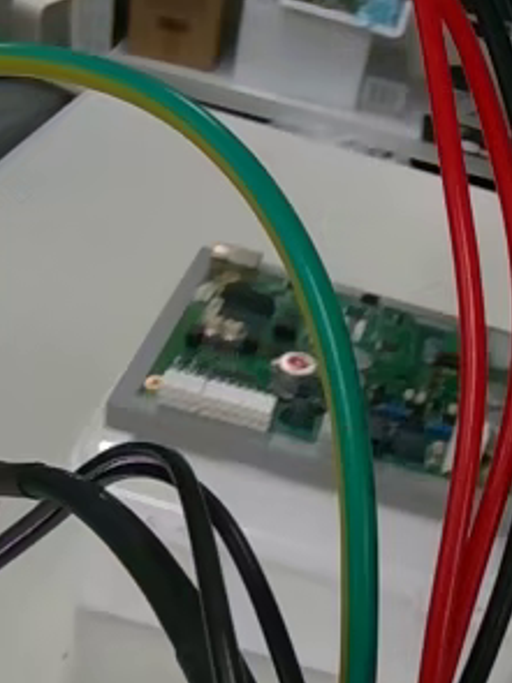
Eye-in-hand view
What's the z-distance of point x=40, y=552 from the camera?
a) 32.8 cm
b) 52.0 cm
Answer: b
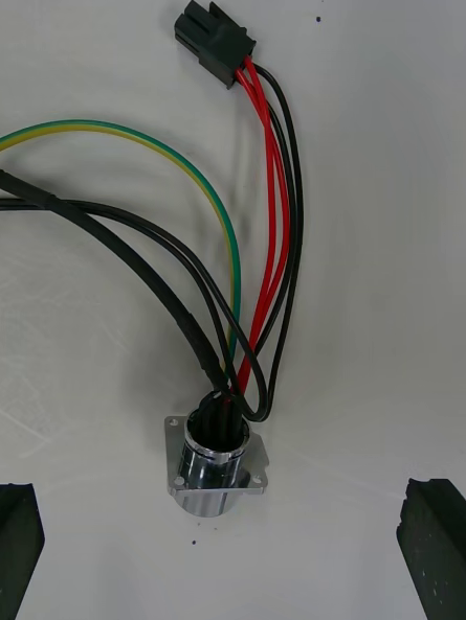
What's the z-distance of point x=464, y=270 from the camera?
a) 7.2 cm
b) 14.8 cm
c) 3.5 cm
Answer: b
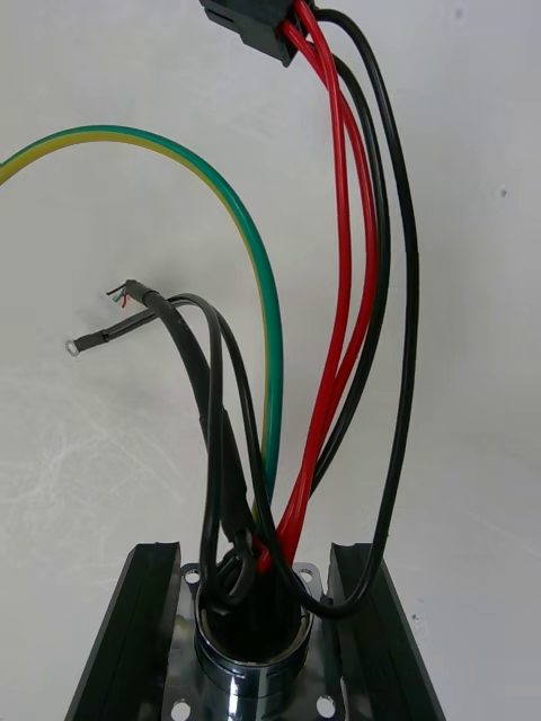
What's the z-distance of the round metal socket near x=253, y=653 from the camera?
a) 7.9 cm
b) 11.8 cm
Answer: a
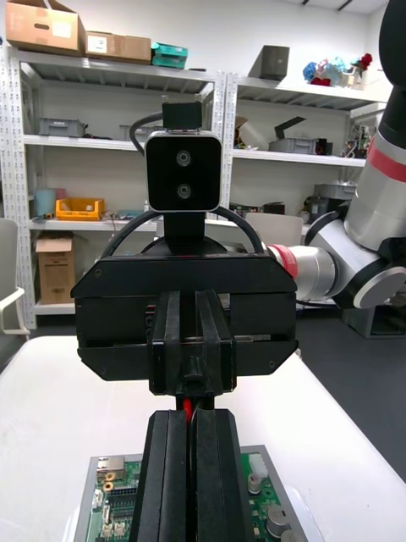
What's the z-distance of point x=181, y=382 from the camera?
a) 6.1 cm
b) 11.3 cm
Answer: b
